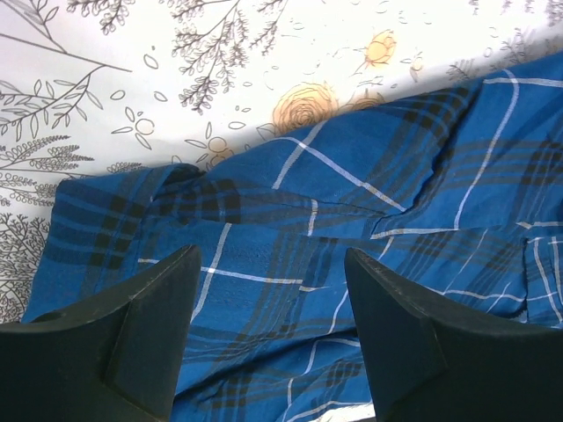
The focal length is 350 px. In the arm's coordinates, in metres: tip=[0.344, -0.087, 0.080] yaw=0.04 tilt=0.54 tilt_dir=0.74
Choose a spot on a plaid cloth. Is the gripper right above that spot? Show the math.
Plaid cloth: at (441, 182)
Spot straight below the gripper: (243, 216)
Offset right in the picture ~ 0.121 m
Offset up in the picture ~ 0.001 m
Picture right, in the arm's axes = (cos(yaw), sin(yaw)) = (cos(0.04), sin(0.04)) = (0.999, 0.040)
Picture up, in the arm's axes = (-sin(yaw), cos(yaw)) = (-0.040, 0.999)
Move = offset right * picture right + offset up * picture up = 0.121 * (0.999, 0.040) + 0.001 * (-0.040, 0.999) = (0.121, 0.006) m
Target = tip + move = (0.344, -0.087) + (0.121, 0.006) = (0.465, -0.081) m
Length of the move = sqrt(0.121**2 + 0.006**2) = 0.121 m
Lined up (within 0.02 m)? 0.121 >= 0.02, so no
